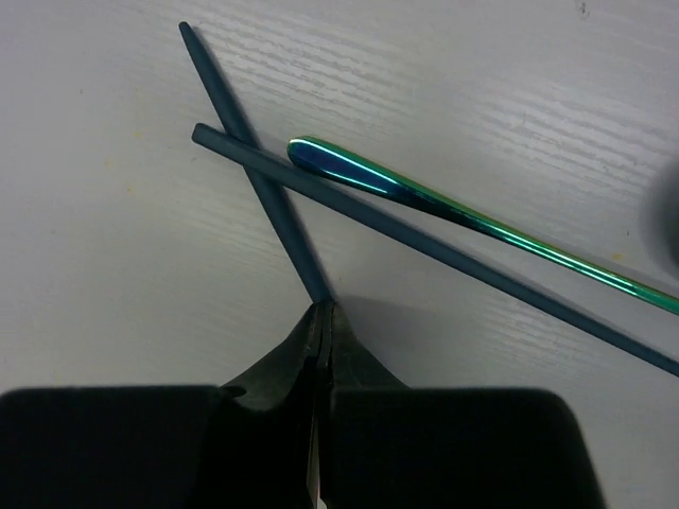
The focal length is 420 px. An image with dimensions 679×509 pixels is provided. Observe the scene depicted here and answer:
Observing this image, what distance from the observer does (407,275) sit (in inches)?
5.88

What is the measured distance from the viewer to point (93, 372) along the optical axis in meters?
0.19

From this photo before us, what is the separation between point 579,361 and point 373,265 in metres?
0.08

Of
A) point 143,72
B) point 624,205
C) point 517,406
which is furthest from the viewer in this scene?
point 143,72

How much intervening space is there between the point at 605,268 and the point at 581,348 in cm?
2.9

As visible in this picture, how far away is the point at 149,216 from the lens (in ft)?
0.54

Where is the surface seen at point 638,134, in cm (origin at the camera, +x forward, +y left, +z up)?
(12.5, -8.9, 3.7)

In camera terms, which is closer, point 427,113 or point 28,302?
point 427,113

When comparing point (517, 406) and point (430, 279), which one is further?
point (430, 279)

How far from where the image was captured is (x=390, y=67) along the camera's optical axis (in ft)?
0.44

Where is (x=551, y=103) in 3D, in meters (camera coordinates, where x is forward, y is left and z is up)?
(0.127, -0.064, 0.047)

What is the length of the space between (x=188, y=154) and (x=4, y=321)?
0.13 meters

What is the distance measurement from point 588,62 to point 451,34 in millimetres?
41

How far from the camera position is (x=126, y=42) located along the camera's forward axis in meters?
0.15

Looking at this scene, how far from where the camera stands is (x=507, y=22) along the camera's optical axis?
0.408ft

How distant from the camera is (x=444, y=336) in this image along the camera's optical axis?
152 mm

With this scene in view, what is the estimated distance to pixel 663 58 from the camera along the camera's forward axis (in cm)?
11.9
